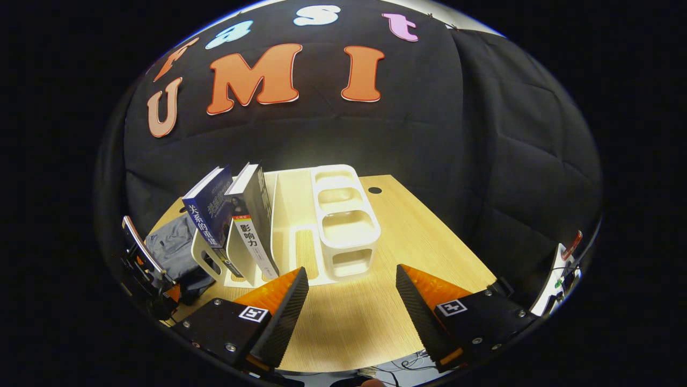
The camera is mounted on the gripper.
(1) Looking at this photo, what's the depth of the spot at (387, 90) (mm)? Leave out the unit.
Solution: 520
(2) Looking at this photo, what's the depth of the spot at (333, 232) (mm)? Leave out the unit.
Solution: 273
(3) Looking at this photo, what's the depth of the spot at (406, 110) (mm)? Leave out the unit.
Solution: 589
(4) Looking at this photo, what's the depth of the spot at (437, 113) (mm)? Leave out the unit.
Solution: 606
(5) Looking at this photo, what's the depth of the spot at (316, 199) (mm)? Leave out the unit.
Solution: 316
